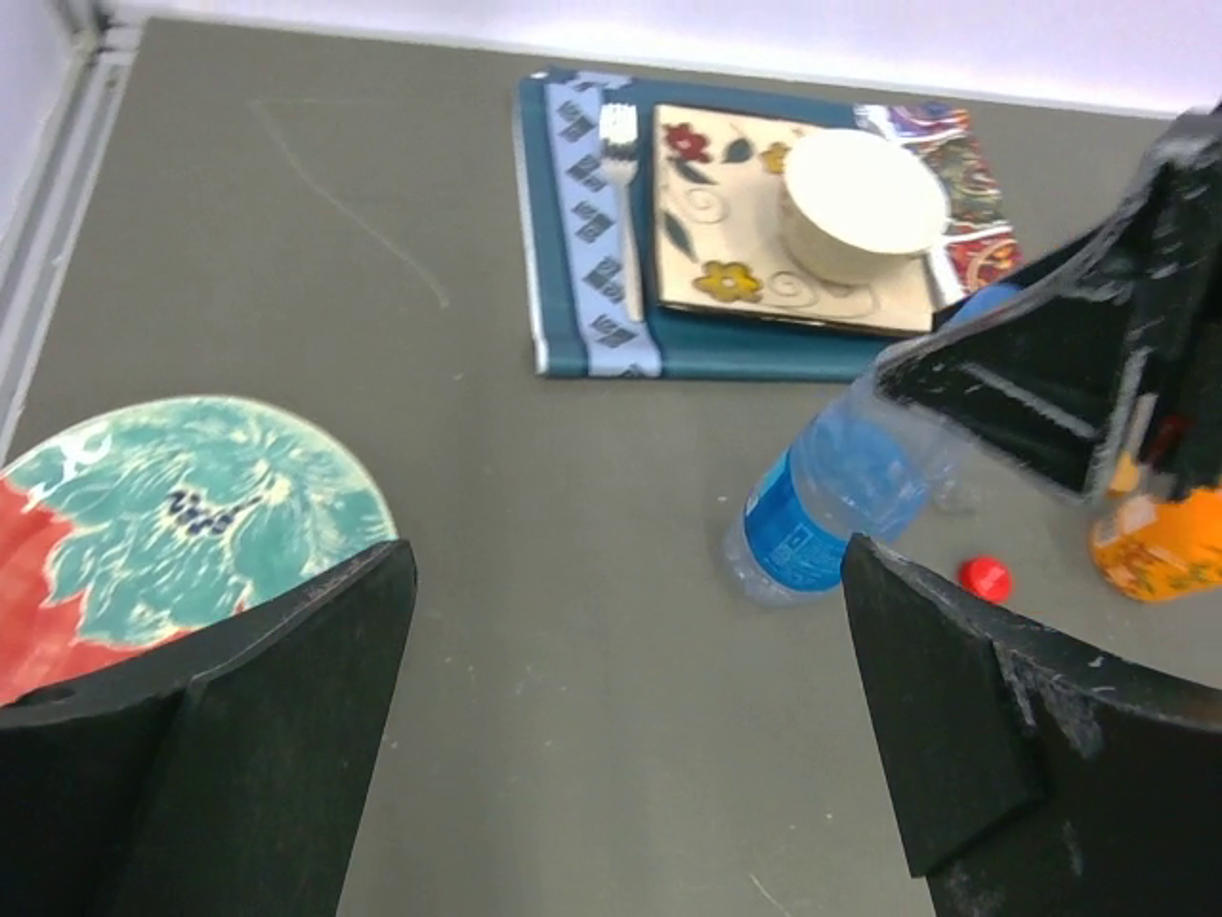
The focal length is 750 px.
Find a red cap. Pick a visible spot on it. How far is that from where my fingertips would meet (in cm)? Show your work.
Where the fingertips would meet: at (625, 556), depth ≈ 14.9 cm
Red cap: at (986, 577), depth ≈ 45.4 cm
Forward = object depth − fingertip depth = 45.4 − 14.9 = 30.5 cm
Right of the fingertips ≈ 22.3 cm
Down from the fingertips ≈ 5.3 cm
Total distance = √(forward² + right² + down²) = √(30.5² + 22.3² + 5.3²) = 38.2 cm
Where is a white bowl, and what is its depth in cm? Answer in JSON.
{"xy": [863, 205], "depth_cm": 50.5}
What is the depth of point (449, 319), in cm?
49.2
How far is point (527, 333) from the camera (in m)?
0.497
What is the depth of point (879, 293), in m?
0.548
